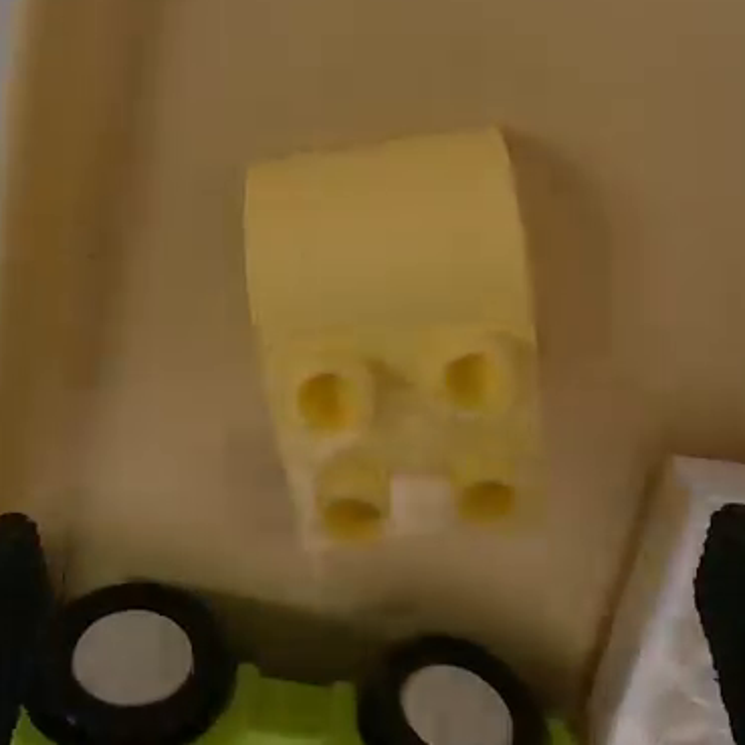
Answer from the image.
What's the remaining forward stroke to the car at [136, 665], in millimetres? Approximately 8 mm
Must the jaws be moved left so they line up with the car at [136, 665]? Yep
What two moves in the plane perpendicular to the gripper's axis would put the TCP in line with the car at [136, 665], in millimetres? Left 35 mm and down 31 mm
